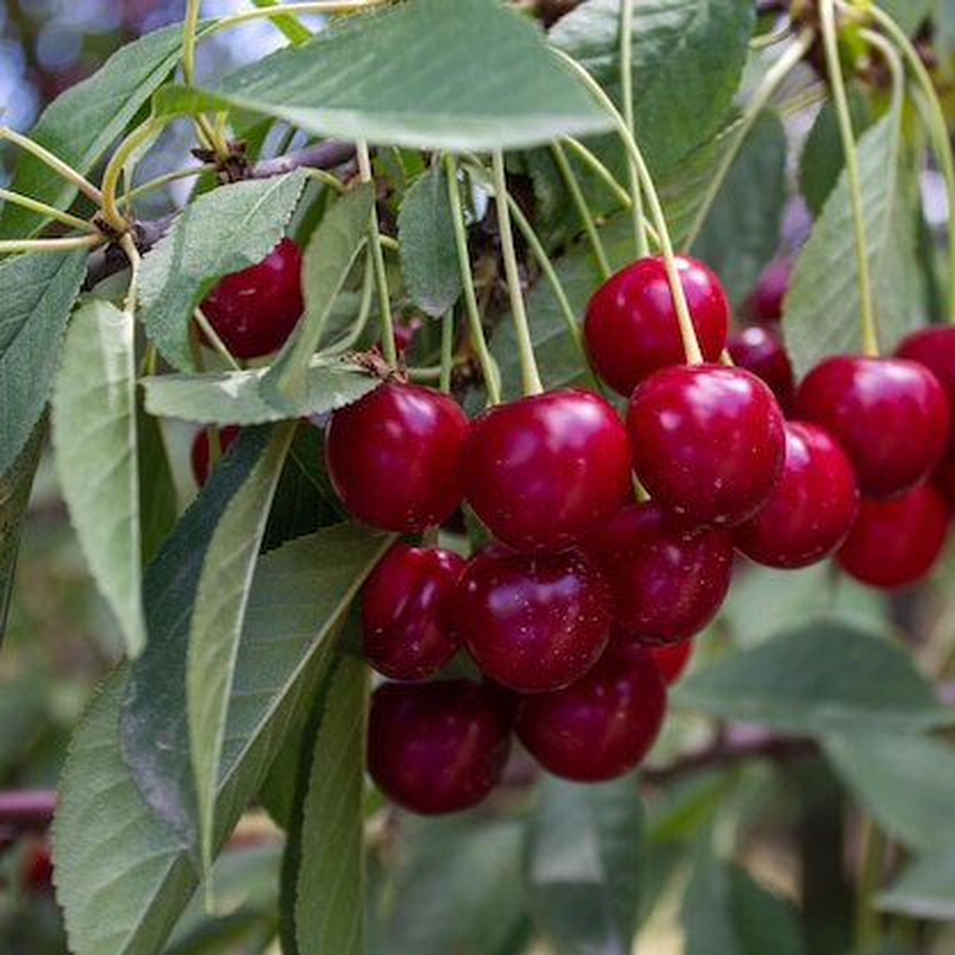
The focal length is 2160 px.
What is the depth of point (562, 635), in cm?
27.2
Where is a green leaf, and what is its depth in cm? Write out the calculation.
Location: (223, 626)
Endpoints: (204, 855), (273, 429)
Span in the image = √((273 − 204)² + (855 − 429)²) = 432 px
Physical span ≈ 5.0 cm
Depth = focal length × physical span / span in the image = 2160 × 5.0 / 432 = 25.0 cm
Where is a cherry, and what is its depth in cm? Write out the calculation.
Location: (546, 468)
Endpoints: (466, 498), (626, 438)
Span in the image = √((626 − 466)² + (498 − 438)²) = 171 px
Physical span ≈ 2.1 cm
Depth = focal length × physical span / span in the image = 2160 × 2.1 / 171 = 26.5 cm
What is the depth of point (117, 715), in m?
0.269
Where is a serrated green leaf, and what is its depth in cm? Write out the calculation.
Location: (101, 454)
Endpoints: (88, 303), (133, 656)
Span in the image = √((133 − 88)² + (656 − 303)²) = 356 px
Physical span ≈ 4.0 cm
Depth = focal length × physical span / span in the image = 2160 × 4.0 / 356 = 24.3 cm
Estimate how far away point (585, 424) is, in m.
0.265
